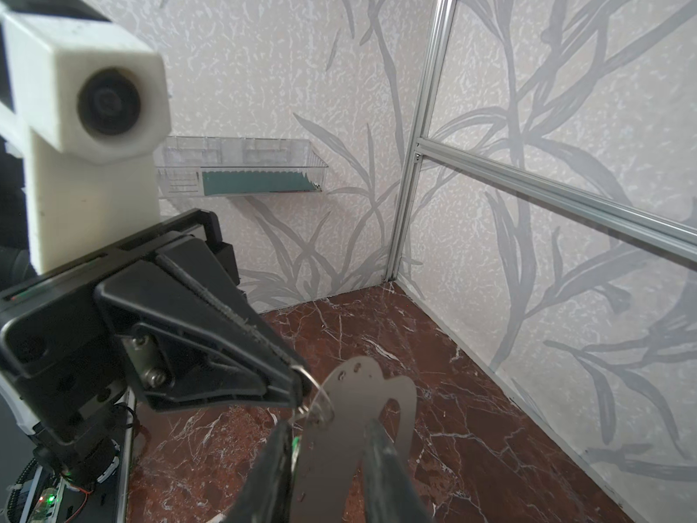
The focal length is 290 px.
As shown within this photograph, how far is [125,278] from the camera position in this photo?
0.343 ft

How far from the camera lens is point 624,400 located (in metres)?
0.519

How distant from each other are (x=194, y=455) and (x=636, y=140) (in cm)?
81.5

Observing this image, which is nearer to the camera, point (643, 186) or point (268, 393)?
point (268, 393)

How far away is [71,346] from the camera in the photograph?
0.098 metres

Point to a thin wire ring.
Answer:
(318, 398)

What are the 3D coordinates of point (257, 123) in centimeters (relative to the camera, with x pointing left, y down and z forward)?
(19.7, -27.5, 61.3)

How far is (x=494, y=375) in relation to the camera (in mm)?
714

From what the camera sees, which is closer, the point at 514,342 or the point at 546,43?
the point at 546,43

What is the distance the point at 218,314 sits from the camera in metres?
0.108

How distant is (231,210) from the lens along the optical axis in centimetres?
67.3

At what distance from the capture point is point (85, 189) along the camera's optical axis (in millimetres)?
103

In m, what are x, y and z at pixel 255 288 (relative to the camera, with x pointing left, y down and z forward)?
(0.262, 0.071, 0.801)

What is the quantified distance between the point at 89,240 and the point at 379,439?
5.16 inches

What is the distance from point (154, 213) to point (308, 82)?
593 mm

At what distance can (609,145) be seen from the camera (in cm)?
48.6

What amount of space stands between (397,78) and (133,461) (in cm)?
89.1

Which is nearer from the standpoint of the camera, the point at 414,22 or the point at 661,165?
the point at 661,165
